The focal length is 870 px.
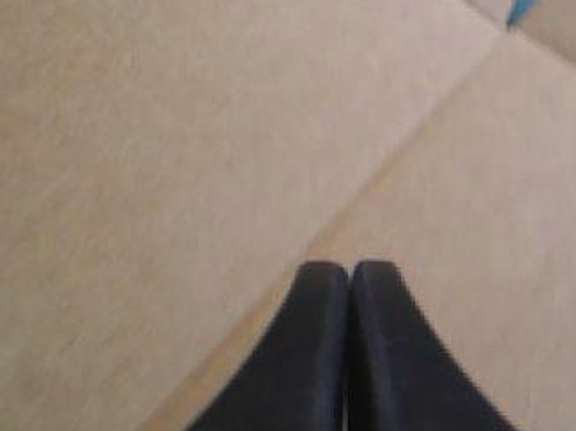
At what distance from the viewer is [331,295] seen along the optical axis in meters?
0.107

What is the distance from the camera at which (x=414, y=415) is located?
0.273 ft

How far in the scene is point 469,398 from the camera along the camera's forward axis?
8.7cm

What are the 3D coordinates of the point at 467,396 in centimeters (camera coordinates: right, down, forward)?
(1.7, 1.7, 8.7)

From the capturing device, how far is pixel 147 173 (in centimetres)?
31.9

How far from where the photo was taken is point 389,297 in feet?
0.351

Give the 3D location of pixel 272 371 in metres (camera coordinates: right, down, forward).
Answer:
(-0.001, 0.016, 0.091)

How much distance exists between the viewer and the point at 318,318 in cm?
10.2

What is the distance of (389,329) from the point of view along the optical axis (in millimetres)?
99

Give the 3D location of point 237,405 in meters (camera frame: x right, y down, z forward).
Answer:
(-0.005, 0.018, 0.086)

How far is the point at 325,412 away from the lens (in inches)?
3.38

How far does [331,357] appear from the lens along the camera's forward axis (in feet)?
0.313
